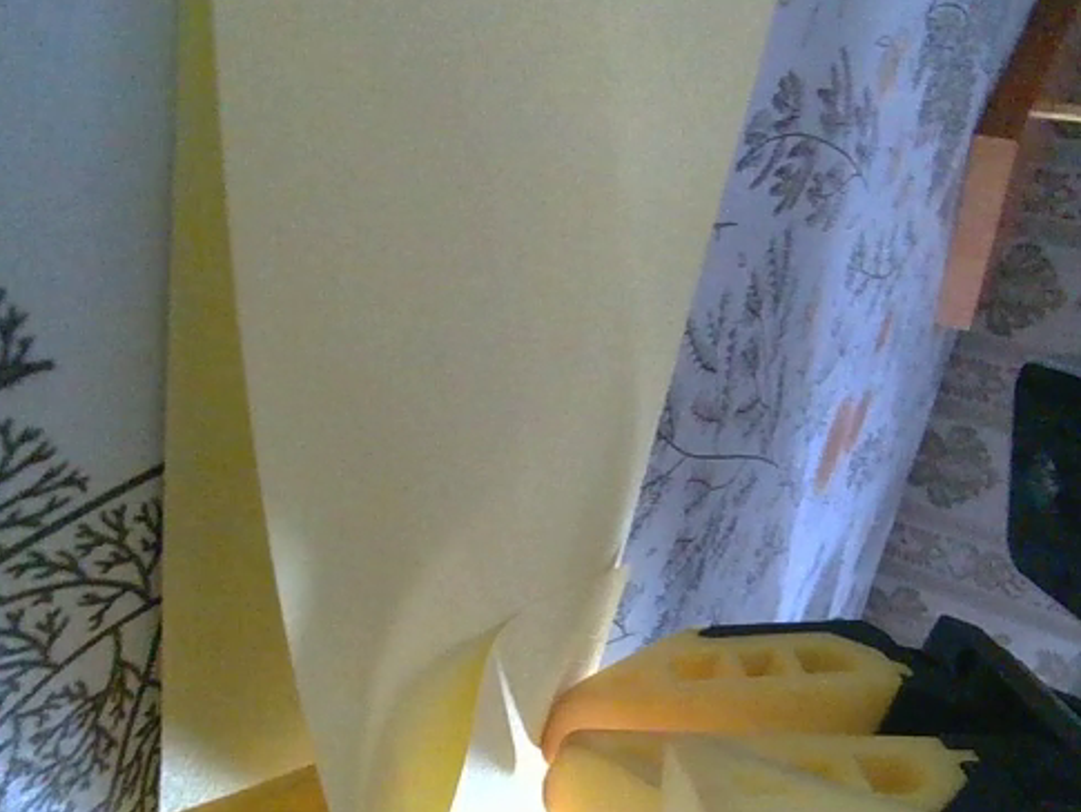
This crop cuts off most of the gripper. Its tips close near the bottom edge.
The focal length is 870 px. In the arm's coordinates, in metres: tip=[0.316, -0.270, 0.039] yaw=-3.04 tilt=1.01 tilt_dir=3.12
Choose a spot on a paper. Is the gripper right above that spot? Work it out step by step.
Paper: at (484, 128)
Going straight down, the gripper lands at: (380, 711)
Gap right in the picture ~ 0.025 m
Gap up in the picture ~ 0.062 m
Picture right, in the arm's axes = (cos(yaw), sin(yaw)) = (cos(-3.04), sin(-3.04)) = (-0.995, -0.101)
Picture up, in the arm's axes = (-sin(yaw), cos(yaw)) = (0.101, -0.995)
Move = gap right * picture right + gap up * picture up = 0.025 * (-0.995, -0.101) + 0.062 * (0.101, -0.995) = (-0.019, -0.064) m
Goal = tip + move = (0.316, -0.270) + (-0.019, -0.064) = (0.297, -0.334) m
Distance to move = sqrt((-0.019)**2 + (-0.064)**2) = 0.067 m
Lined up (within 0.02 m)? 0.067 >= 0.02, so no
